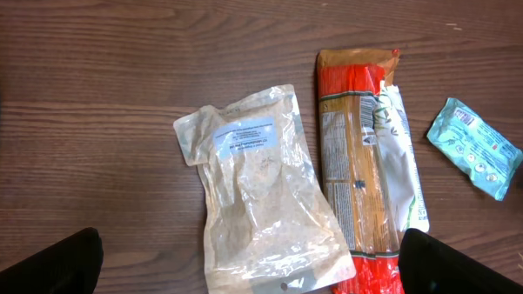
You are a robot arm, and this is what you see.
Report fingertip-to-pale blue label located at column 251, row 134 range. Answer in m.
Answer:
0.222
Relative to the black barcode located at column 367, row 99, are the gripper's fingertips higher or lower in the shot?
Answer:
lower
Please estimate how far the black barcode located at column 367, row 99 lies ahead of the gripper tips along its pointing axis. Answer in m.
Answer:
0.232
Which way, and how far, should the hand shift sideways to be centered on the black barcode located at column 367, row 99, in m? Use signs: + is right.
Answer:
0.135
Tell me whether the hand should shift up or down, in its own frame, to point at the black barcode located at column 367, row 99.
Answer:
down
